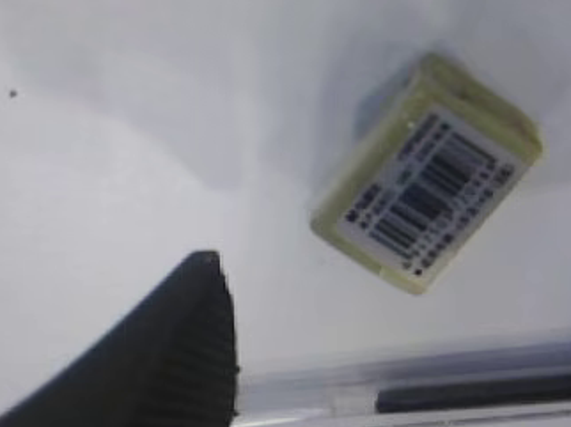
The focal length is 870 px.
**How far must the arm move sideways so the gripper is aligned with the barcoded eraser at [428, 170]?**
Approximately 0.4 cm right.

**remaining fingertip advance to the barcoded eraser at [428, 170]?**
Estimated 1.3 cm.

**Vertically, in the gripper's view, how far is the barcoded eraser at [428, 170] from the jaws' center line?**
Target offset 0.9 cm up.

